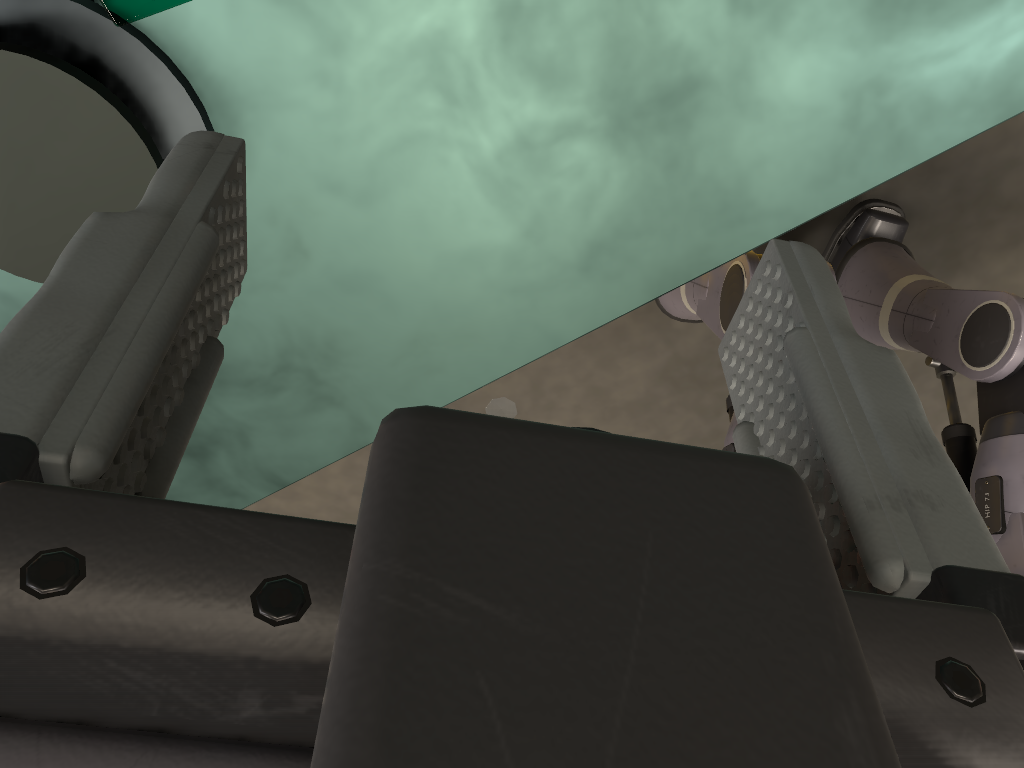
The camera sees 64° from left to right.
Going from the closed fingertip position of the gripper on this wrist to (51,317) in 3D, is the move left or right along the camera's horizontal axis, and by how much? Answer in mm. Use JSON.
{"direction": "left", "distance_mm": 54}

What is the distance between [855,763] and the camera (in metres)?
0.04

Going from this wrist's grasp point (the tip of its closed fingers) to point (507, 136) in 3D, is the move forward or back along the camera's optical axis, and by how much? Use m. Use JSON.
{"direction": "forward", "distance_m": 0.252}

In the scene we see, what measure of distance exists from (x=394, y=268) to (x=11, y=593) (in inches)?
15.98

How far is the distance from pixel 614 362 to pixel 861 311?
464 mm

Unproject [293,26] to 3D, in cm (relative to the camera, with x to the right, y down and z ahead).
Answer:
(-9.9, -16.2, 37.4)

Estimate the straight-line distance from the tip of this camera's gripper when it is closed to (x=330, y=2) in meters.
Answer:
0.27

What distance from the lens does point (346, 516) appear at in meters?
1.85

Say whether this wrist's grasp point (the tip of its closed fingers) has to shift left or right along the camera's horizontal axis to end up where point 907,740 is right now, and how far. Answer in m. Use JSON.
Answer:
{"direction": "right", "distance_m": 0.035}

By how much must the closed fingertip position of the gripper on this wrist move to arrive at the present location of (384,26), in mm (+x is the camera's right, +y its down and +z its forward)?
(-56, -137, 217)

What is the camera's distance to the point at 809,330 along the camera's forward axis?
0.13 m

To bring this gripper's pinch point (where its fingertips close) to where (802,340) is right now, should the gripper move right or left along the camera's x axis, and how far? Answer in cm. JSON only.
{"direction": "right", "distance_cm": 4.8}

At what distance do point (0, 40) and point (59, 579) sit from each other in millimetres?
394

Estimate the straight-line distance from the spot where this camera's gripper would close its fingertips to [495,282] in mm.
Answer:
312

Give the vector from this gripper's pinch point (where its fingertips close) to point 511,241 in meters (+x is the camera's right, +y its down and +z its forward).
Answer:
(0.001, -0.053, 0.292)

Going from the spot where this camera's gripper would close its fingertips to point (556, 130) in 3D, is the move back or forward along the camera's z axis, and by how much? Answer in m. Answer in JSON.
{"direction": "forward", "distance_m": 0.250}

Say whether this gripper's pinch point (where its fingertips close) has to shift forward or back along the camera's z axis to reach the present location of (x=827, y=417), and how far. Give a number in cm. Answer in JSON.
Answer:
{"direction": "back", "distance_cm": 3.8}

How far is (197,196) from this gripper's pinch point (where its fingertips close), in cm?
5.6

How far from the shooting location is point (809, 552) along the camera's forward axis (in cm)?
5.4

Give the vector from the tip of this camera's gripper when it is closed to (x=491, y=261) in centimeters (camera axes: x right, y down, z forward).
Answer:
(-1.0, -4.3, 30.1)
